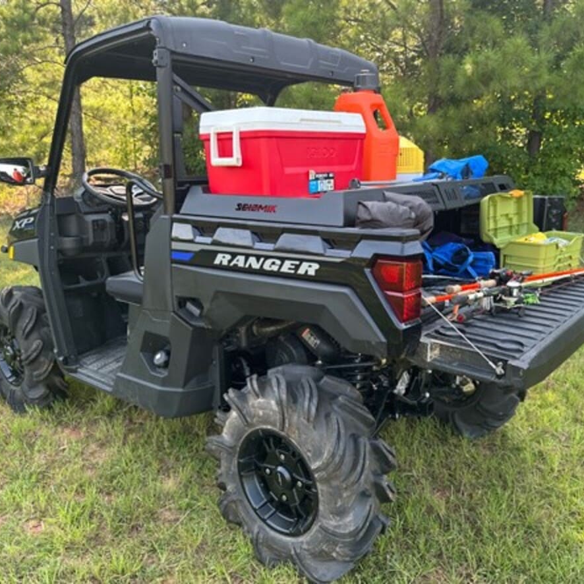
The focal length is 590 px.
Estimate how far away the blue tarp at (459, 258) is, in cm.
308.6
